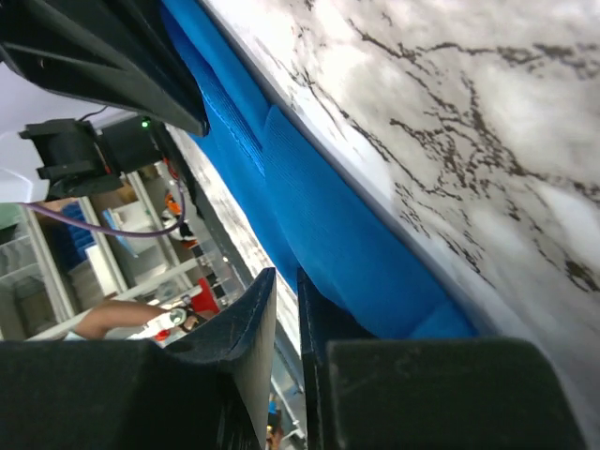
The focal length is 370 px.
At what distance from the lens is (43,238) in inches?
86.78

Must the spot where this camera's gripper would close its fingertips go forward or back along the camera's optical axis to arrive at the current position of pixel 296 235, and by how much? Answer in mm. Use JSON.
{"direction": "back", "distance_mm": 48}

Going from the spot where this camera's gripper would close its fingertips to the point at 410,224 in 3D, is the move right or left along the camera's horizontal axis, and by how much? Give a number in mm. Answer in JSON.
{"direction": "right", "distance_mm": 29}

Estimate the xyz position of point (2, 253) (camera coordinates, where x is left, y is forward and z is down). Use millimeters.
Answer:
(1776, 2151, 158)

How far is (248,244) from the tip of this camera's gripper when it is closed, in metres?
0.138

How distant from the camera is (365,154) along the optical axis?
0.270ft

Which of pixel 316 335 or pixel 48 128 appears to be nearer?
pixel 316 335

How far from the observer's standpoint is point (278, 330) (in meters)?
0.365

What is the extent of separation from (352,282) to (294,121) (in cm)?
5.0

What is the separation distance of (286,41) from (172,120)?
8.9 centimetres

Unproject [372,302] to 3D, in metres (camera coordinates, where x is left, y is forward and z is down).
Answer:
(-0.016, 0.086, 0.018)

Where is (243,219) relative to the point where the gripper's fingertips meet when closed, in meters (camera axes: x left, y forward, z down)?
(0.035, 0.105, -0.025)

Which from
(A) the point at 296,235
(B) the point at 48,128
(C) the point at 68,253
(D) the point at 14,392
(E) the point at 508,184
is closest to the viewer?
(D) the point at 14,392

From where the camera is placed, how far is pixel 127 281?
2.245 m

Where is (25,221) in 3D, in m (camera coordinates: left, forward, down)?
(1.686, 2.215, -0.032)

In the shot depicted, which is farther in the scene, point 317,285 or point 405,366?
point 317,285

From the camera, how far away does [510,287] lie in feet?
0.203

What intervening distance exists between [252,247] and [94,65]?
0.159 meters

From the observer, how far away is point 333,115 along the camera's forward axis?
0.283 ft

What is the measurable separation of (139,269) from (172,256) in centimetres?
28.3

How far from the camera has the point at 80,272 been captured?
2262mm

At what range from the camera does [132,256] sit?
2.314 m

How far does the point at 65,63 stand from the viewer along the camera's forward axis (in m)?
0.160

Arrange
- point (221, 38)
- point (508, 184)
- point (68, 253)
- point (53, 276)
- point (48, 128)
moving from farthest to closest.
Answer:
point (68, 253)
point (53, 276)
point (48, 128)
point (221, 38)
point (508, 184)

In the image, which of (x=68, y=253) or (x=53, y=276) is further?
(x=68, y=253)

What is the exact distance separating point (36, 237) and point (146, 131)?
2.232 meters
